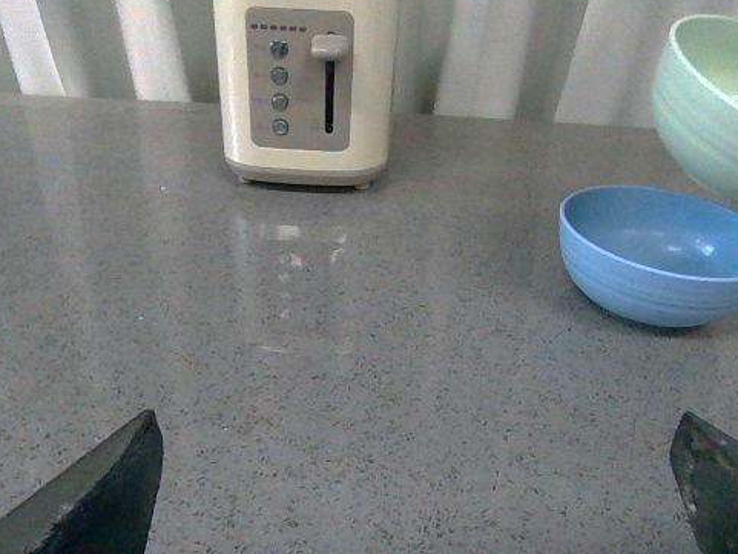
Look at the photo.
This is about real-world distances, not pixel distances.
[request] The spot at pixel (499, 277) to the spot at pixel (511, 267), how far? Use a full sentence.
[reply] Going straight from the spot at pixel (499, 277) to the spot at pixel (511, 267) covers 0.020 metres.
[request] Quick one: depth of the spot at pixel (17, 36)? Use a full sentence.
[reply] The spot at pixel (17, 36) has a depth from the camera of 0.766 metres.
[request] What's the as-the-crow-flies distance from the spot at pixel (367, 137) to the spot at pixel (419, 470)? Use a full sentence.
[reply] Going straight from the spot at pixel (367, 137) to the spot at pixel (419, 470) covers 0.326 metres.
